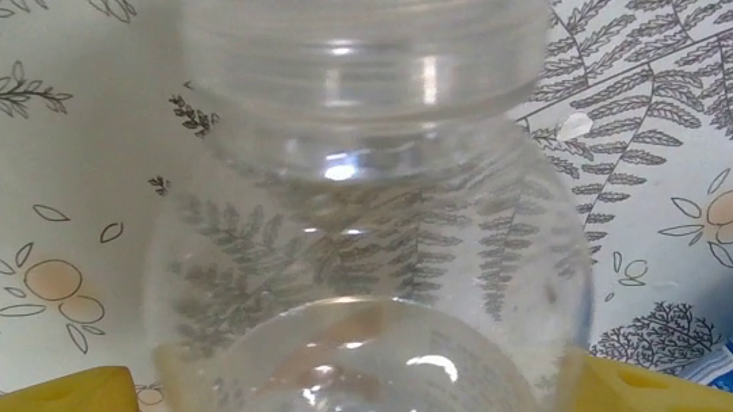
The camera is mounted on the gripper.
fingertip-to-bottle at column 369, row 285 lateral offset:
Right: 0.6 centimeters
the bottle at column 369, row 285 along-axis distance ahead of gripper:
3.4 centimeters
